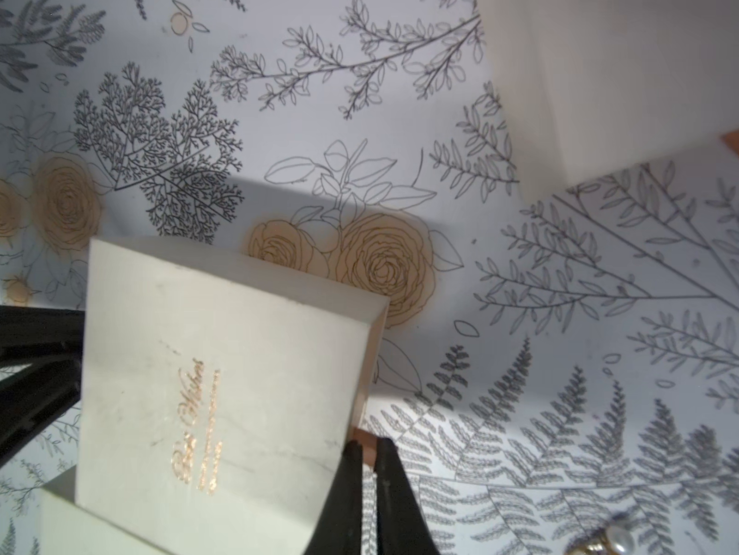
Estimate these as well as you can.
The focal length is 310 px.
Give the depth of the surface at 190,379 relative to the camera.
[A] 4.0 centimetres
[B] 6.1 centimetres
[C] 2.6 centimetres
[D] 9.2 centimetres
[D] 9.2 centimetres

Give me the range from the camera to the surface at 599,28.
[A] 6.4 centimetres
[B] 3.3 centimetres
[A] 6.4 centimetres

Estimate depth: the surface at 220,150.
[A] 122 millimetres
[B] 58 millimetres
[A] 122 millimetres

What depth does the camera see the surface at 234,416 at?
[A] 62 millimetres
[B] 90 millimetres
[B] 90 millimetres

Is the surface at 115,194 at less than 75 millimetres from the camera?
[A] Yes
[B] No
[B] No

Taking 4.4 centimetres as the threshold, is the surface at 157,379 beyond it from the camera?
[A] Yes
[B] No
[A] Yes

